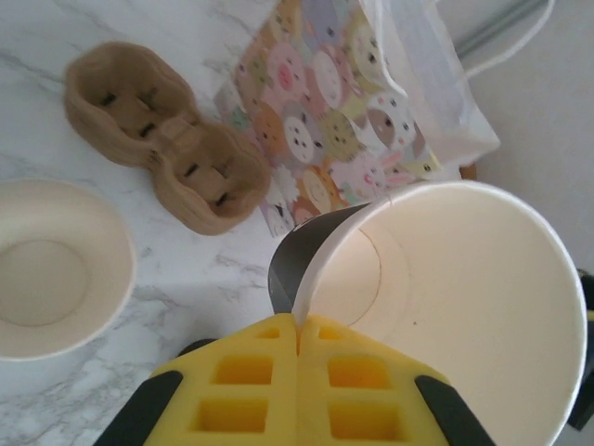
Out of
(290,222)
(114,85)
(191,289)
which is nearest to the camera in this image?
(114,85)

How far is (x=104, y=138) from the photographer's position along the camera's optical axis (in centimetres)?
33.7

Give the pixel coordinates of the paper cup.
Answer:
(464, 298)

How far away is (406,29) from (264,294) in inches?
13.33

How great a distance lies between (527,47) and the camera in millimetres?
733

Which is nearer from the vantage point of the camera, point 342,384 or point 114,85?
point 342,384

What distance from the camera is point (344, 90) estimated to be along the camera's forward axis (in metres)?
0.313

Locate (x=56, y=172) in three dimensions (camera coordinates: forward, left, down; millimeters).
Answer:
(373, 248, -51)

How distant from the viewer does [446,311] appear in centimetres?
14.4

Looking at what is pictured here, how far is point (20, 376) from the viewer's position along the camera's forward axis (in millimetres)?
321

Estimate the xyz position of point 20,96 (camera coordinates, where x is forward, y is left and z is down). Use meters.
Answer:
(0.371, 0.284, -0.129)

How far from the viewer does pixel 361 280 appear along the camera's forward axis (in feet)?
0.556

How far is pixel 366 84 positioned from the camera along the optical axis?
29.4 cm

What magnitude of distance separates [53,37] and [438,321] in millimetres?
483

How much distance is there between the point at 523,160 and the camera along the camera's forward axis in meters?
0.736

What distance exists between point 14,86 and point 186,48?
209 mm

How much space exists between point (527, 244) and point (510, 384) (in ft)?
0.156

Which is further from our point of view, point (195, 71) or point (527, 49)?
point (527, 49)
